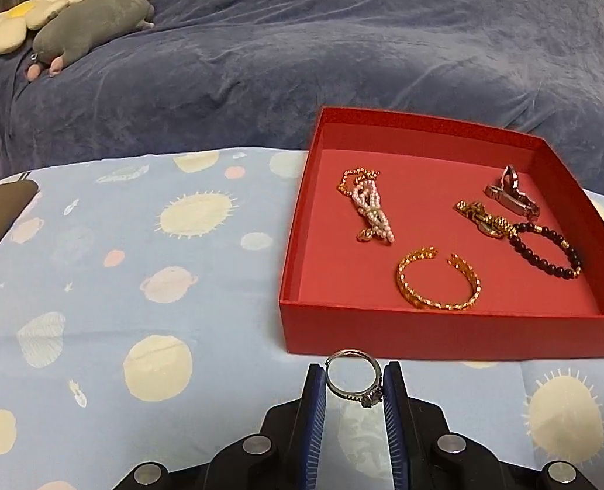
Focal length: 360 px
Which is nearer in depth, the red tray located at (x=463, y=330) or pixel (x=447, y=268)? The red tray located at (x=463, y=330), it seems.
